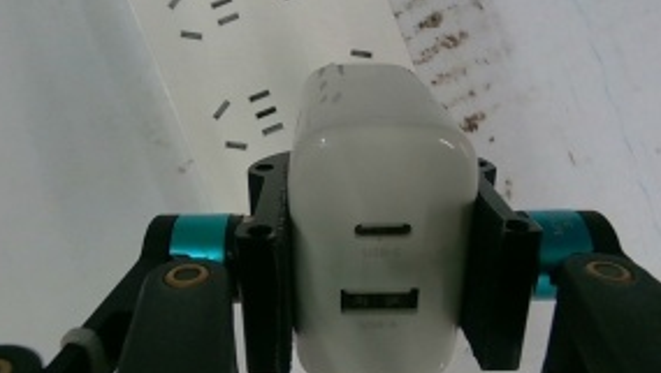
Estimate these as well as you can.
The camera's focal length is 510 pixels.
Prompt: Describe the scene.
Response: A black gripper with teal bands is holding a white, rounded charger with two ports facing the camera. Beneath it is a pale surface with small dark marks scattered on a whitish sheet. Rows of brownish smudges run along the right side.

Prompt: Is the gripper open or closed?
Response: It is closed around an object, with its fingers held apart by it.

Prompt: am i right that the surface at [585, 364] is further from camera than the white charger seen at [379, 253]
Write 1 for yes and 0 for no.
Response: 0

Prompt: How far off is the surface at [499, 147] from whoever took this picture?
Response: Approx. 214mm

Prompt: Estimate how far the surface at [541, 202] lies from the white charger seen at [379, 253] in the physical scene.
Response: Approx. 150mm

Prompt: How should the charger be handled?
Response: Grip its sides, keeping the ports clear.

